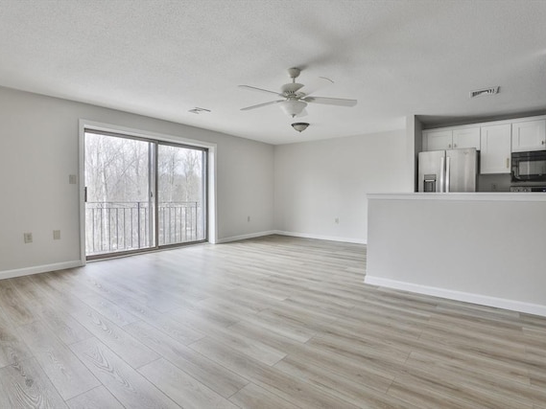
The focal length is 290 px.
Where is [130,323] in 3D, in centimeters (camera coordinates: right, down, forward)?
(-117, 97, 231)

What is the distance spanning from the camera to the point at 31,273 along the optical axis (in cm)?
364

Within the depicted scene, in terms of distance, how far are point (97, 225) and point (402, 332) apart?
4622 mm

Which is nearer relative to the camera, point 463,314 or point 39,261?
point 463,314

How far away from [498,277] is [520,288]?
0.18m

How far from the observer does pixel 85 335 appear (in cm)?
208

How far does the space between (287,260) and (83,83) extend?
11.9 ft

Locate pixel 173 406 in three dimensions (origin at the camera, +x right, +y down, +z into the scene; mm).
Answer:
(-495, 1000, 1410)

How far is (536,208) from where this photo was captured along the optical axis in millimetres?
2668

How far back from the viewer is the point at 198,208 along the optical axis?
6109 millimetres

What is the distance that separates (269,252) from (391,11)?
3982mm

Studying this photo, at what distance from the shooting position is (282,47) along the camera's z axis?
256 cm

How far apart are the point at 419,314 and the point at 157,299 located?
2.46 m

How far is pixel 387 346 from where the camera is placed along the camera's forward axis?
204 cm

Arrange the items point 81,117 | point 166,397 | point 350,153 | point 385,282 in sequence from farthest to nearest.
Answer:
1. point 350,153
2. point 81,117
3. point 385,282
4. point 166,397

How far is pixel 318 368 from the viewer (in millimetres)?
1763

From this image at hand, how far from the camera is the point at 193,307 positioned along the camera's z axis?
104 inches

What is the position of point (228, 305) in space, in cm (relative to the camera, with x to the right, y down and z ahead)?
(-42, 96, 273)

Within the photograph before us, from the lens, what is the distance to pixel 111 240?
4863mm

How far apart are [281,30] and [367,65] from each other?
113 centimetres

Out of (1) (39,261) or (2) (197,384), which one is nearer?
(2) (197,384)

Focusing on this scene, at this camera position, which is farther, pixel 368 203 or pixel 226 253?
pixel 226 253

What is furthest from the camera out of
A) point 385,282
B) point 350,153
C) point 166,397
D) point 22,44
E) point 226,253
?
point 350,153
